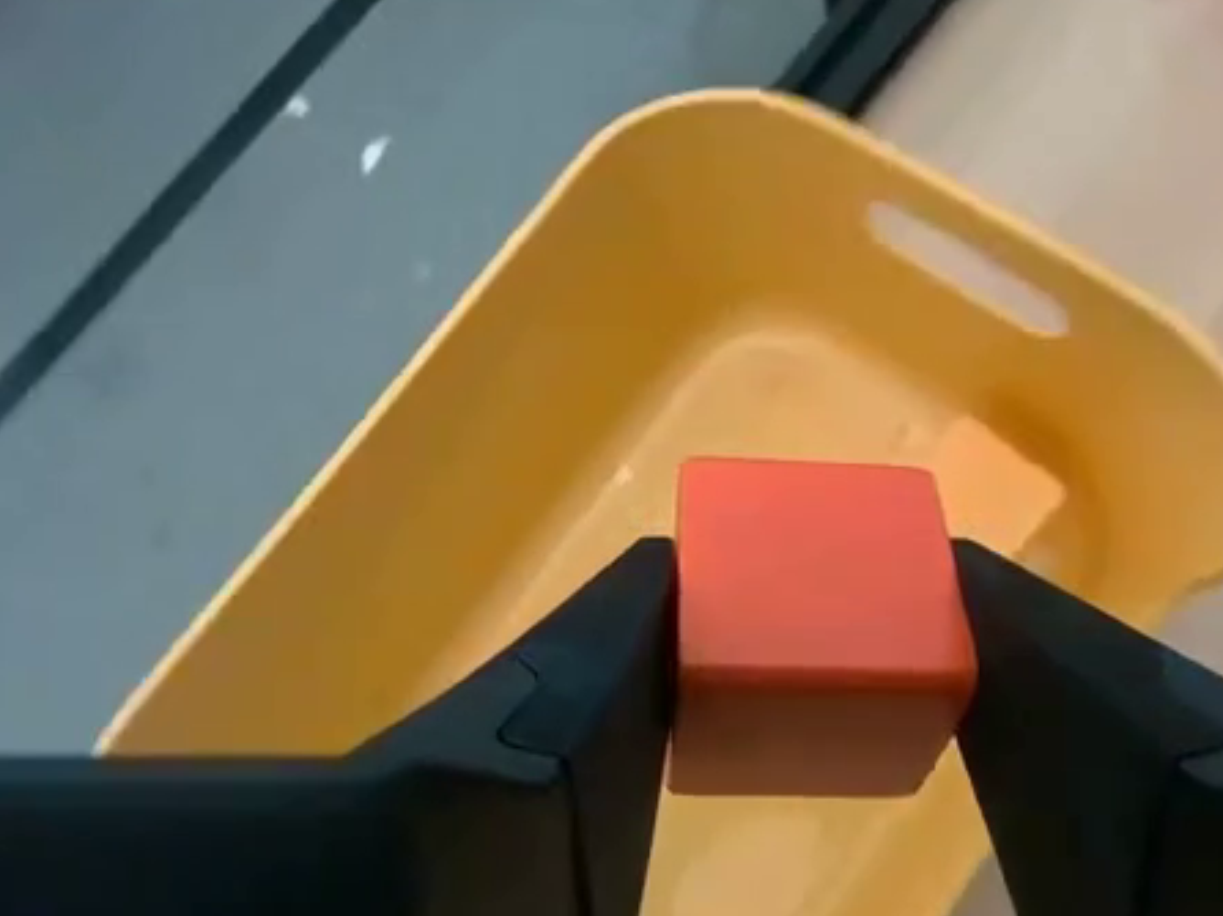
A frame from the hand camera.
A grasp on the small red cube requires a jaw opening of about 0.03 m.
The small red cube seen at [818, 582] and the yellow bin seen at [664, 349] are 0.15 m apart.
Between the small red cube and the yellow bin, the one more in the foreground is the small red cube.
